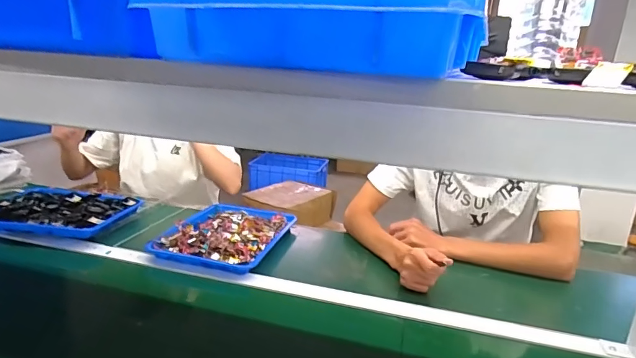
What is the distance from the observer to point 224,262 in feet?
2.675

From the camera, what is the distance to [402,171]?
3.364 feet

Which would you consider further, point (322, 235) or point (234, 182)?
point (234, 182)

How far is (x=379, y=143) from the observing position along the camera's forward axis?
0.886 feet

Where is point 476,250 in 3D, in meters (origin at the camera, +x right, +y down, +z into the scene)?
(0.344, 0.156, 0.907)

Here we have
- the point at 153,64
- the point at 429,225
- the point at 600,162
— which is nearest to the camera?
the point at 600,162

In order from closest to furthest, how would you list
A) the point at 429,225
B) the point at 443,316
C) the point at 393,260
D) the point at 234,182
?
the point at 443,316
the point at 393,260
the point at 429,225
the point at 234,182

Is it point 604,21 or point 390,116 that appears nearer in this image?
point 390,116

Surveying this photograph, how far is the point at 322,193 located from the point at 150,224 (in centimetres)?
158.9

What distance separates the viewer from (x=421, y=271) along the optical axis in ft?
2.517

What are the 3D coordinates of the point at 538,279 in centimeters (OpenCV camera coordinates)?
(47.3, 21.6, 90.1)

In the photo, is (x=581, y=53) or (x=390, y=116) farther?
(x=581, y=53)

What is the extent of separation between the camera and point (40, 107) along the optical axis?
334mm

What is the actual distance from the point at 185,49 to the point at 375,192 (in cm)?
79.7

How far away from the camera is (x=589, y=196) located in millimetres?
2414

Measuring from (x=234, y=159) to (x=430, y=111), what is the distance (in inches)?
40.42

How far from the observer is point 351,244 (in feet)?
3.197

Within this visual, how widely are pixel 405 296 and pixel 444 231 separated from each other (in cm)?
26.9

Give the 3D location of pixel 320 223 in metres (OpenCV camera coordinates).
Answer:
(0.015, 0.280, 2.604)

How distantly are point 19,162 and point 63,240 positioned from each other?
1.406ft

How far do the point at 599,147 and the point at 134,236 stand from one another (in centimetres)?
98.3

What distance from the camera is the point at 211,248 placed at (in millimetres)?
854

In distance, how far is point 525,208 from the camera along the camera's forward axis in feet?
3.107
